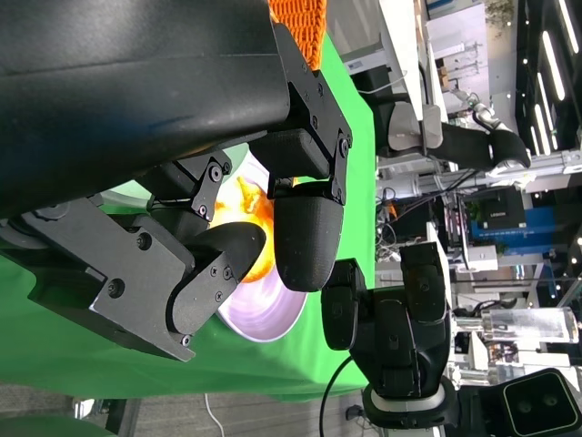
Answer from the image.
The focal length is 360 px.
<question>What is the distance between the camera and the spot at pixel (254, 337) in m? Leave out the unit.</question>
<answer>0.33</answer>
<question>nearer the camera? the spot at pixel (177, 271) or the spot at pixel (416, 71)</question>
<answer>spot at pixel (177, 271)</answer>
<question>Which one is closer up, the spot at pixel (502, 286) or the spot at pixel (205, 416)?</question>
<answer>spot at pixel (205, 416)</answer>
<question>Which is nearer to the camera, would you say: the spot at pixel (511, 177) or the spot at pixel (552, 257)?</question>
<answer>spot at pixel (511, 177)</answer>
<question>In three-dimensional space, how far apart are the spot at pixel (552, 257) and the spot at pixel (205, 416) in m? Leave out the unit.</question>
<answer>4.87</answer>
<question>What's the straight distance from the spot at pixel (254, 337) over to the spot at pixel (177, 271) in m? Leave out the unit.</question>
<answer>0.26</answer>
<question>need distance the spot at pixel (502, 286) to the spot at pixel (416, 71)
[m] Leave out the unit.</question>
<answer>4.29</answer>
